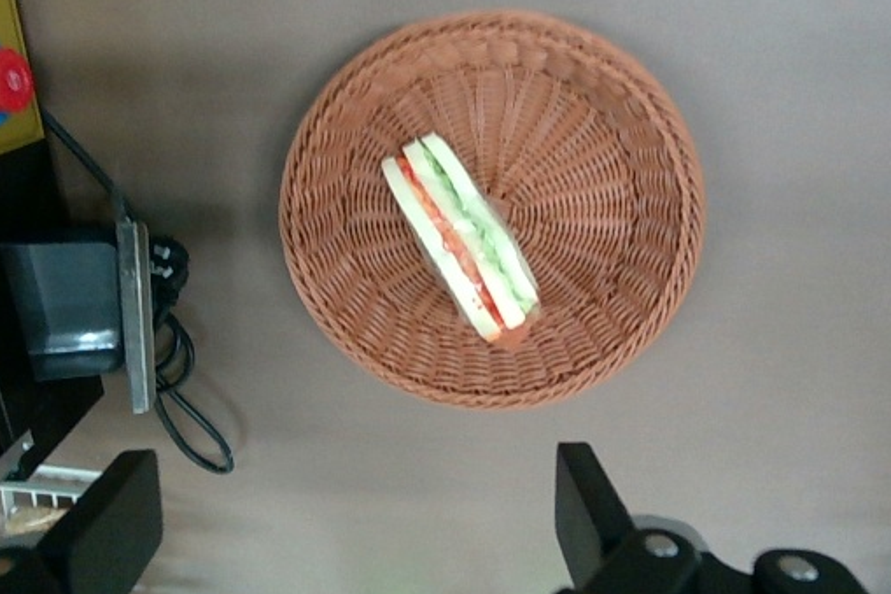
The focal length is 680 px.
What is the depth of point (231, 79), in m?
0.497
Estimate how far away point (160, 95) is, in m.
0.504
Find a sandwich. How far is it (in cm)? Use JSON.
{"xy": [461, 240], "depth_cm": 44.4}
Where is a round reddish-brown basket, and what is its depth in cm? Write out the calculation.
Position in the image: (601, 151)
Edges: (279, 209), (702, 209)
Size in pixels = 702 - 279 = 423 px
Physical size: about 29.0 cm
Distance = focal length * physical size / size in pixels = 680 * 29.0 / 423 = 46.6 cm
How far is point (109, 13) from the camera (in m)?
0.484
